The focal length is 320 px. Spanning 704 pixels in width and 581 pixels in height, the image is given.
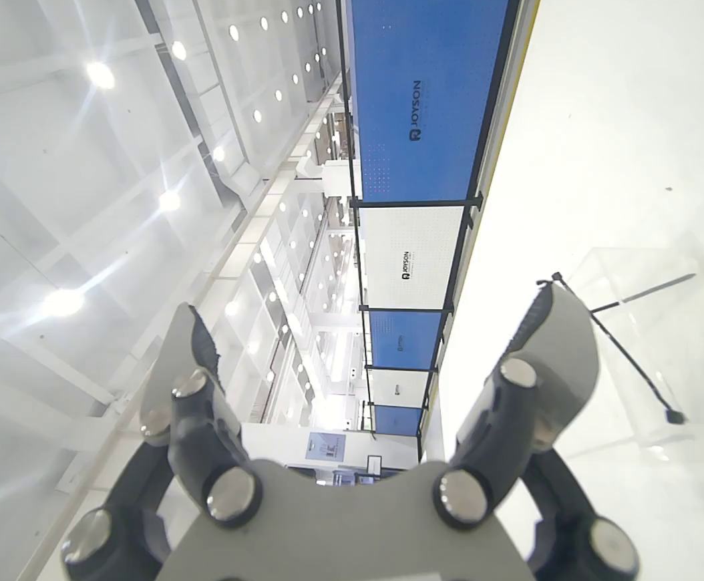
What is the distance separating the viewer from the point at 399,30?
1789 mm

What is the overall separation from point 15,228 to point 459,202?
4.039 m

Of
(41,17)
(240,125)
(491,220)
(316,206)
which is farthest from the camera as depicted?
(316,206)

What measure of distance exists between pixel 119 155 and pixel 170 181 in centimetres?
70.0

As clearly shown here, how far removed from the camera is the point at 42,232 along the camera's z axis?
9.834ft

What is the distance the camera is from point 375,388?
468.5 cm

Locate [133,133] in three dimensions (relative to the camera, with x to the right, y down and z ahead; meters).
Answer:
(-2.630, -1.907, 3.643)

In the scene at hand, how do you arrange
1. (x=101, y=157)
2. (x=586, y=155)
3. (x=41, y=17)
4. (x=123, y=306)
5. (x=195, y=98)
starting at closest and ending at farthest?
(x=586, y=155) → (x=41, y=17) → (x=101, y=157) → (x=123, y=306) → (x=195, y=98)

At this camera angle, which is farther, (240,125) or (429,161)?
(240,125)

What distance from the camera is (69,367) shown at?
3317 mm

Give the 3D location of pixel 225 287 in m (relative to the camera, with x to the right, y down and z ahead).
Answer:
(-2.084, -0.057, 5.074)

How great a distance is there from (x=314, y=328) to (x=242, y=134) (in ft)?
14.049

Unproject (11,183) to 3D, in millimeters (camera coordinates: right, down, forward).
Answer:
(-3074, -971, 2731)

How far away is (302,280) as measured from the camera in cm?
716.7

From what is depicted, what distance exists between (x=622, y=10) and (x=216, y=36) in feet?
20.676

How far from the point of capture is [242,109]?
18.013ft

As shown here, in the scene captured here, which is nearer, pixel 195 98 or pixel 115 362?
pixel 115 362

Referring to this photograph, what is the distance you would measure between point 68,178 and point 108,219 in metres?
0.541

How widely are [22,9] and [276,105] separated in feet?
14.231

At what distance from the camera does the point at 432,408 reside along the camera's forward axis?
4.416 meters

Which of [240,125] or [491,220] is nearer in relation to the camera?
[491,220]

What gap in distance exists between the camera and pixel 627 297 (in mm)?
193

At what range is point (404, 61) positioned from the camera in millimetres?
1890
